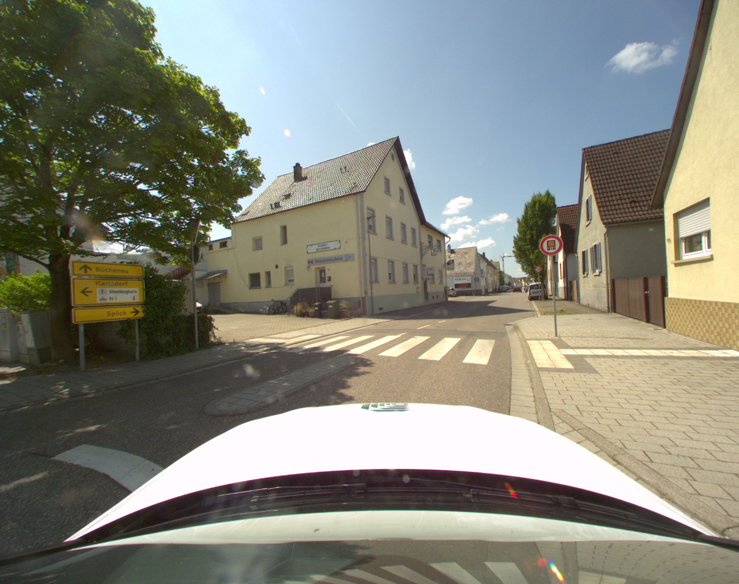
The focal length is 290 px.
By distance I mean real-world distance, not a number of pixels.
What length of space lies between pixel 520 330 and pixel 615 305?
6.58 meters

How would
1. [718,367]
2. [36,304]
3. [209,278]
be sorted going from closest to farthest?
[718,367] < [36,304] < [209,278]

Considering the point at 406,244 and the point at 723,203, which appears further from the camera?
the point at 406,244

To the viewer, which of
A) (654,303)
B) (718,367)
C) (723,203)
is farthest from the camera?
(654,303)

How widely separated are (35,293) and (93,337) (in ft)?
6.47

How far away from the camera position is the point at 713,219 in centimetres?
582

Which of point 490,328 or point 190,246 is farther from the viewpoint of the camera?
point 490,328

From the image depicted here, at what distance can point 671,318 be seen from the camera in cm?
766

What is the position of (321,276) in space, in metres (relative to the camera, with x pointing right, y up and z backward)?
(-3.45, 1.07, -21.14)

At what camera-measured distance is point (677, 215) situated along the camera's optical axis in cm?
740

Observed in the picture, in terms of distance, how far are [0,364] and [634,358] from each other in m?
15.4

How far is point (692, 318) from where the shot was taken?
665cm

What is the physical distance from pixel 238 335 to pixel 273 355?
222 inches

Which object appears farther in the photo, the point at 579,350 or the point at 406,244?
the point at 406,244

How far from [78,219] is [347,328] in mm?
9558

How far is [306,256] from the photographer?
21182mm

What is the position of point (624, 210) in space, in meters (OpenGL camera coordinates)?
(11.97, 3.77, -13.09)

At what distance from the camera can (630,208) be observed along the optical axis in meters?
13.0

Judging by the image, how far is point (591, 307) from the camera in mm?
16114

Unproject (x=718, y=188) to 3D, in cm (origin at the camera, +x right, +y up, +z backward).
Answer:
(715, 210, -564)

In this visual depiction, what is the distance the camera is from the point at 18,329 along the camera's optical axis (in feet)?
27.6

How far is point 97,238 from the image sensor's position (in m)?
9.38

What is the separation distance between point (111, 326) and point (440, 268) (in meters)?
29.5
